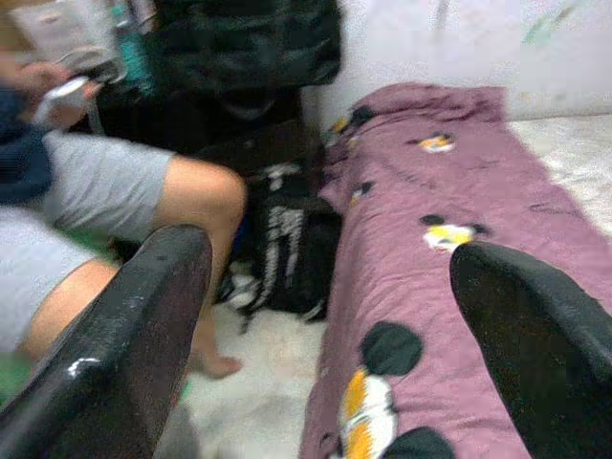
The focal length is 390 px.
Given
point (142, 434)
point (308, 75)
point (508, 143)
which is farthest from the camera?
point (508, 143)

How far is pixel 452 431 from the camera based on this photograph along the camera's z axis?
430 mm

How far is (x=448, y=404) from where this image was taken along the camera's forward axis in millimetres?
459

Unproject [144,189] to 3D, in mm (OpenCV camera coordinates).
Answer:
(-302, -73, 718)

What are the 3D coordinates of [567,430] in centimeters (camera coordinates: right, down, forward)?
(4.2, 3.3, 6.2)

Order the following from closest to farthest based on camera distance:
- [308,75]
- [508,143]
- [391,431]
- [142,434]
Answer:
[142,434]
[391,431]
[308,75]
[508,143]

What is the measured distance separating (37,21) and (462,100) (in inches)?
49.71

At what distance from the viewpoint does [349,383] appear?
1.878ft

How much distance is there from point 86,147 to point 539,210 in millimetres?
885

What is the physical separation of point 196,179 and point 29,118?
29.0cm

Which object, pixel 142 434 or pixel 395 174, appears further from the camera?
pixel 395 174

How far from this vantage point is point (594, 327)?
60mm

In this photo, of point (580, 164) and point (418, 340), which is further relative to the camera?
point (580, 164)

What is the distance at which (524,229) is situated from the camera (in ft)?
2.409

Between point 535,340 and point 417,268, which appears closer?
point 535,340

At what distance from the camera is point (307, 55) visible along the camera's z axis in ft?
3.013

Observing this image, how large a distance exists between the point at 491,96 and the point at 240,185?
34.53 inches

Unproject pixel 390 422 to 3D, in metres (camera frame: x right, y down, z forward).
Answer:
(0.100, 0.233, 0.464)

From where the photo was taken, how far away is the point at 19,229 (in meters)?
0.500

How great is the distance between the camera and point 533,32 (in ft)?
3.927

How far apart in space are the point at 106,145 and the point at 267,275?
584 mm

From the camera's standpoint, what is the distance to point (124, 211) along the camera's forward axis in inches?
28.07

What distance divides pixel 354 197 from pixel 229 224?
337 millimetres
